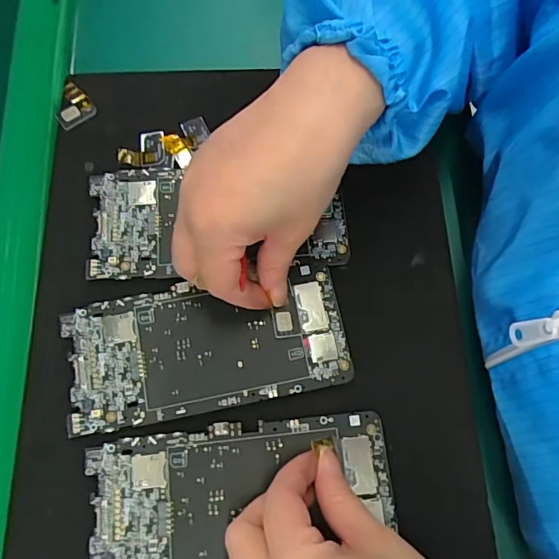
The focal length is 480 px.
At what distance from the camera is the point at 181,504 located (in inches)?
9.77

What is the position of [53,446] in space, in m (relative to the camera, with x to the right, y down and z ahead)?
(-0.121, 0.089, 0.257)

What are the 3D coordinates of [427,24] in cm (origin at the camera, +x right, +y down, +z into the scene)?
(7.1, -12.3, 23.3)

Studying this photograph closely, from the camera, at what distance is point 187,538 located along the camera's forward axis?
243 millimetres

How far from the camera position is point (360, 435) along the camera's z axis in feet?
0.858

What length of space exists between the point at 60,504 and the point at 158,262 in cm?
13.8

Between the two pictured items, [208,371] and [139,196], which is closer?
[208,371]

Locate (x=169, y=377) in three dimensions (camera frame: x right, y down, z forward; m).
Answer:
(-0.061, 0.054, 0.268)

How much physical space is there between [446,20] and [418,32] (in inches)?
0.56

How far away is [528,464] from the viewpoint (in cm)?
22.1

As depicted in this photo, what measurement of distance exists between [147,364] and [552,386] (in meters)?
0.200

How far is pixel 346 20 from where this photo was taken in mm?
222

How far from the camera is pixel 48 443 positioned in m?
0.257

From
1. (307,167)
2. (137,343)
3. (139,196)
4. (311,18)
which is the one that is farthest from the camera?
(139,196)

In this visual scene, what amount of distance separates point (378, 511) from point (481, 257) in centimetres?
14.5

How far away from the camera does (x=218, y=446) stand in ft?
0.847

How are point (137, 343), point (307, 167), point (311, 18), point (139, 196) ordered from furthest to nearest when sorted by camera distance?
point (139, 196) > point (137, 343) > point (311, 18) > point (307, 167)

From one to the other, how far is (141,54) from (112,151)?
0.157 m

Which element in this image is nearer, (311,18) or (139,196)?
(311,18)

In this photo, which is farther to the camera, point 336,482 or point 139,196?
point 139,196

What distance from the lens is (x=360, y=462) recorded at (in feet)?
0.839

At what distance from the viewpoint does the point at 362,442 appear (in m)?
0.259

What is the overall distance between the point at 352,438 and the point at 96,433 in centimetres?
13.7
